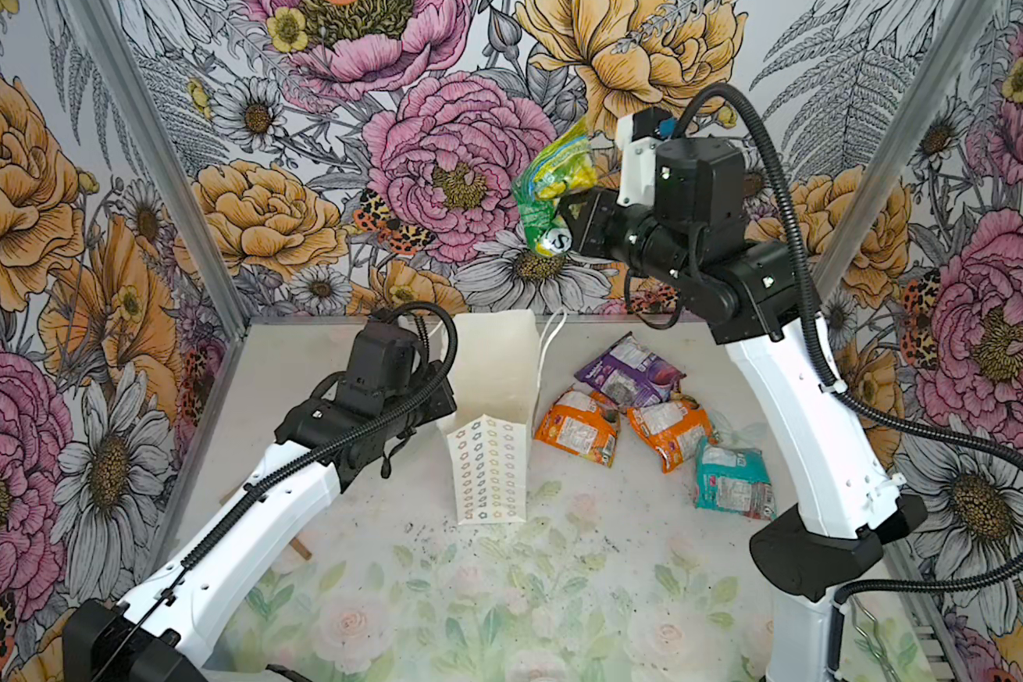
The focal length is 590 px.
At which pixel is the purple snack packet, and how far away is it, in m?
(630, 374), 1.054 m
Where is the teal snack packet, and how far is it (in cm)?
(723, 480), 95.0 cm
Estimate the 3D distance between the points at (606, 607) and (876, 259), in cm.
76.6
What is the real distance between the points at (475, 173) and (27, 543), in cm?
81.9
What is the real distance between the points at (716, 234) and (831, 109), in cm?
66.2
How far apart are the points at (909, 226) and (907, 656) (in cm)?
65.5
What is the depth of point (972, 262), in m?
0.840
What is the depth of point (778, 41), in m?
0.866
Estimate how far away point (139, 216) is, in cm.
94.2
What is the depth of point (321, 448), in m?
0.525
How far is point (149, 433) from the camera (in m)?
0.967
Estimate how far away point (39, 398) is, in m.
0.733
